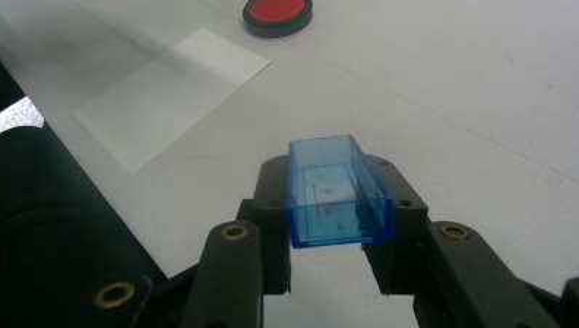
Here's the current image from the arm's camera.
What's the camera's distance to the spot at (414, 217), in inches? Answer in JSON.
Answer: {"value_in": 2.9}
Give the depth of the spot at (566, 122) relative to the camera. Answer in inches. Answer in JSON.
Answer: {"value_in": 8.0}
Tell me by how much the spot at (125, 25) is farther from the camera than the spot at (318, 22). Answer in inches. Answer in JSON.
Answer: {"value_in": 1.9}
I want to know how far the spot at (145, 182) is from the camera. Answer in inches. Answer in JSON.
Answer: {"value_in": 8.9}
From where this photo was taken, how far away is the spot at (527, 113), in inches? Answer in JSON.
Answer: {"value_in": 8.3}
